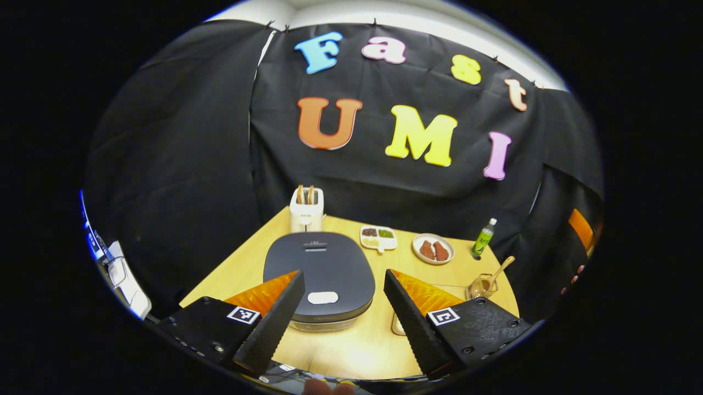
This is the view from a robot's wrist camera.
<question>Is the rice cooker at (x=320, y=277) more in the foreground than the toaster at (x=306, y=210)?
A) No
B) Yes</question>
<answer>B)</answer>
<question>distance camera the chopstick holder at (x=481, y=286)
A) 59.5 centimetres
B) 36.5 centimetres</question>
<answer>B)</answer>
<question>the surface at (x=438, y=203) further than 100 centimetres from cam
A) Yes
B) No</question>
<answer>B)</answer>
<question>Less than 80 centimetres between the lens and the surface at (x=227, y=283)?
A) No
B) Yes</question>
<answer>B)</answer>
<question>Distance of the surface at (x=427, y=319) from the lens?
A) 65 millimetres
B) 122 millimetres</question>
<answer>A)</answer>
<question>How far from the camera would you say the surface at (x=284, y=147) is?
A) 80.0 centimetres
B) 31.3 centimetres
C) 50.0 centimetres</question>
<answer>A)</answer>
